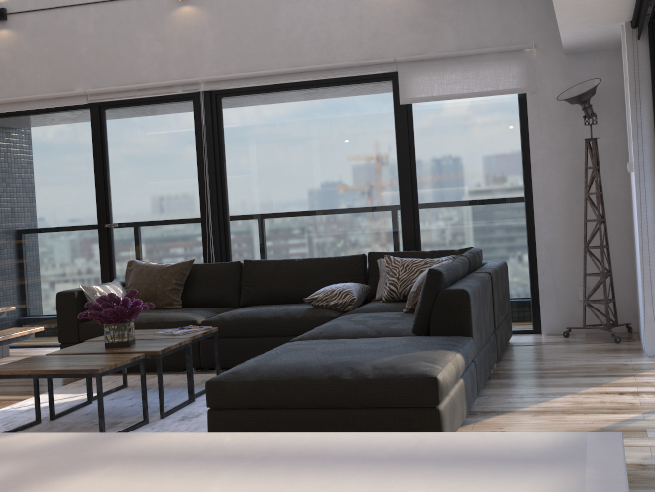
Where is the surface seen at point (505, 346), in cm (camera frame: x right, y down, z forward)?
(118, 67, 578)

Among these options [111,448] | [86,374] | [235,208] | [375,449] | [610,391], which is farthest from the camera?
[235,208]

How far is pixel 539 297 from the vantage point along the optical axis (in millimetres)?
6434

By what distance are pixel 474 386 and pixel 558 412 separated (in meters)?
0.42

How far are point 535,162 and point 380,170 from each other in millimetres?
1207

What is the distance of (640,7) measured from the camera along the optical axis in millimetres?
4605

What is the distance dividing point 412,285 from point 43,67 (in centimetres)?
388

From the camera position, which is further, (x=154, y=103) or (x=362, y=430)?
(x=154, y=103)

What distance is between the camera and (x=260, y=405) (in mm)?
3655

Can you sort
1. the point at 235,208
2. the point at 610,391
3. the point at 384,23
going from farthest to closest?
1. the point at 235,208
2. the point at 384,23
3. the point at 610,391

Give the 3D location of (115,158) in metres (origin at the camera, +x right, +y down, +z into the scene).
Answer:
(-1.78, -0.74, 7.50)

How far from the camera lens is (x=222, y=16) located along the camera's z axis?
278 inches

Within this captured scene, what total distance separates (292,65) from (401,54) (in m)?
0.88

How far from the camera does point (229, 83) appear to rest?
278 inches

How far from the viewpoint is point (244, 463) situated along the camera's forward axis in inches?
43.6

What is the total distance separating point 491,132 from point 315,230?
158 cm

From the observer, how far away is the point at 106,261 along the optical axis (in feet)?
24.7

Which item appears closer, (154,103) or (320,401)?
(320,401)

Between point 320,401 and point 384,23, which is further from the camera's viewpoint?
point 384,23

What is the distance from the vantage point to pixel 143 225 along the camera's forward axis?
7.46 metres

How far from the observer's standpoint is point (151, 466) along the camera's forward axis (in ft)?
3.70

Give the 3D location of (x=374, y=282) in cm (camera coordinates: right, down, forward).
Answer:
(33, 26, 626)

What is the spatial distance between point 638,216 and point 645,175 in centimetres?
26
